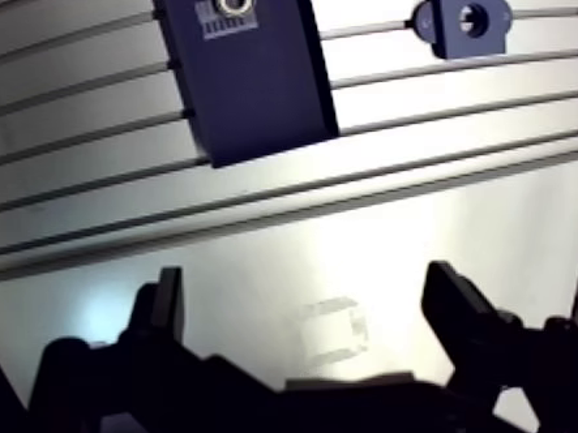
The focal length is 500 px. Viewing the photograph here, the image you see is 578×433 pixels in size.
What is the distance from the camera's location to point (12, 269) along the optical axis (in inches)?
19.53

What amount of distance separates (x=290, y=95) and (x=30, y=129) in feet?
0.84

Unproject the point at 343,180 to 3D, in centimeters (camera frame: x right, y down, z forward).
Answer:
(5.8, -3.8, 52.7)

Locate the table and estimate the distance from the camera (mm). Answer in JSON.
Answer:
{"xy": [59, 204], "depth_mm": 477}

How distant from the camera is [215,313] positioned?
550mm

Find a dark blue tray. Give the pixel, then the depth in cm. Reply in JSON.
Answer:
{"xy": [255, 85], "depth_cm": 45.8}

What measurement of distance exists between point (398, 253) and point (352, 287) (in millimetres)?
65

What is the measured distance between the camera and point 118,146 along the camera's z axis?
465 millimetres

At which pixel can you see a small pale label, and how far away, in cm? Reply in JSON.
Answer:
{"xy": [213, 22], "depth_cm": 42.6}

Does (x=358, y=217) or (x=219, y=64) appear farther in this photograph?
(x=358, y=217)

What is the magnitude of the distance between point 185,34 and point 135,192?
16.6cm

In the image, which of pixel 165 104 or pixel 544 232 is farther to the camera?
pixel 544 232

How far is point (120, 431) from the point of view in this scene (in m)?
0.61

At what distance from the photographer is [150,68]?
0.45 meters

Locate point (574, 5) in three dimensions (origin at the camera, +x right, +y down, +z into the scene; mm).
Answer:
(344, -242, 481)

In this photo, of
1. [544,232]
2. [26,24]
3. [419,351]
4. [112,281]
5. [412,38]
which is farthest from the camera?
[419,351]

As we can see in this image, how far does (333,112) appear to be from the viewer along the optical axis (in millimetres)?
462

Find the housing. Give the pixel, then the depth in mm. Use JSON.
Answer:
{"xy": [467, 17], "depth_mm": 470}

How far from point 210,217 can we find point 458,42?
310mm

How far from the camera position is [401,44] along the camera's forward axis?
1.549 feet

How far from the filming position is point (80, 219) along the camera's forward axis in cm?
48.8
